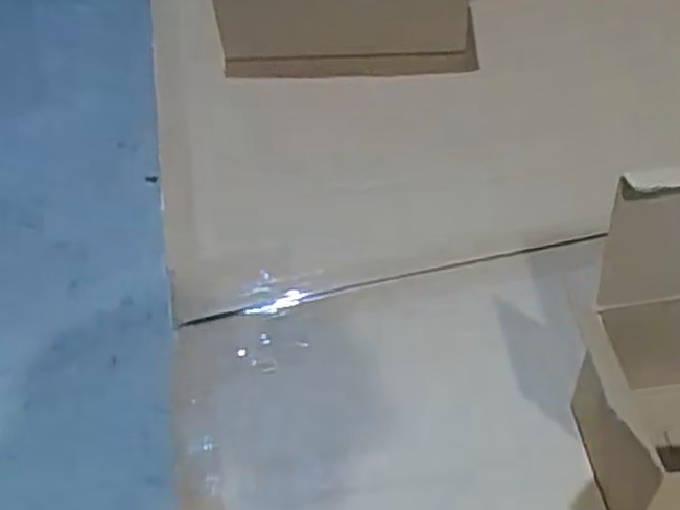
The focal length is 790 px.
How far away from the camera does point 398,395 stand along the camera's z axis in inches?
19.47

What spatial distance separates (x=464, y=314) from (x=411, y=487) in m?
0.118

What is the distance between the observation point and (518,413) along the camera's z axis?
18.80 inches

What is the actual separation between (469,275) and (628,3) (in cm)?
35.9

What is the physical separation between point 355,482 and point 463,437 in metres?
0.069

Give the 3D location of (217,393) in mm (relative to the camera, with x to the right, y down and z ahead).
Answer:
(-75, 86, 505)

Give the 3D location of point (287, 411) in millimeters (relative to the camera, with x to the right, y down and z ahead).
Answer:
(-31, 96, 495)

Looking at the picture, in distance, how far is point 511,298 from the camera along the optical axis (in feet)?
1.720

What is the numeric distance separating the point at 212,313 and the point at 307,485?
0.134 m

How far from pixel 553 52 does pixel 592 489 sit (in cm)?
43.9

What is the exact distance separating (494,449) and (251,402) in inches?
5.95

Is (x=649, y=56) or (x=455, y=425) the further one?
(x=649, y=56)

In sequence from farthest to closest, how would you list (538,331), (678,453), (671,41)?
(671,41) → (538,331) → (678,453)

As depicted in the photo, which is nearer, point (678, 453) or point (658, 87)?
point (678, 453)

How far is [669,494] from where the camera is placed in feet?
1.399

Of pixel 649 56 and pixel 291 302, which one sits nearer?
pixel 291 302

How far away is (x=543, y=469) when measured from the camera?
1.496ft

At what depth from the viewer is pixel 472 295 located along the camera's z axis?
52.9cm

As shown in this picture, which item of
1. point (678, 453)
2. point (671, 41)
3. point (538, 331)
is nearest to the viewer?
point (678, 453)

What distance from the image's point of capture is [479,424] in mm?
478

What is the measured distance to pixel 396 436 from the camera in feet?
1.581

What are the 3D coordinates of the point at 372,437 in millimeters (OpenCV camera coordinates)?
(20, 110, 482)

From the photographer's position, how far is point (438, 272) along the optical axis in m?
0.544
